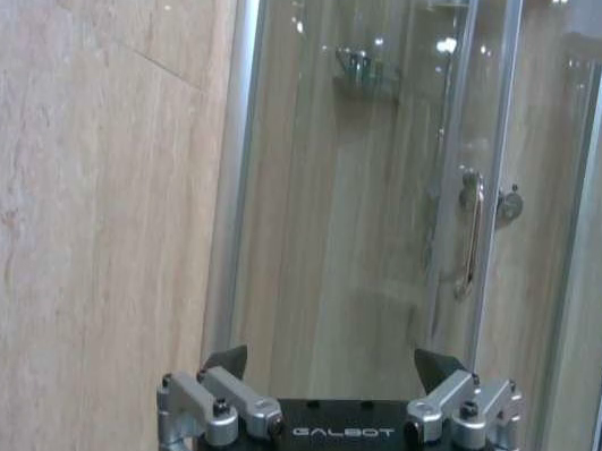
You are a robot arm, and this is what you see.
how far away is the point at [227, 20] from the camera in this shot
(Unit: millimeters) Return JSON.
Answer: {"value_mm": 600}
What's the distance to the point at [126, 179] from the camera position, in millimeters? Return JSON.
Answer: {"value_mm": 476}
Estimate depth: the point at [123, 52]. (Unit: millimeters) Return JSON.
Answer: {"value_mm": 459}
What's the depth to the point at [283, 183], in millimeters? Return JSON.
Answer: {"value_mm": 704}
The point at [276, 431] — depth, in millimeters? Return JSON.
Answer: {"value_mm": 130}
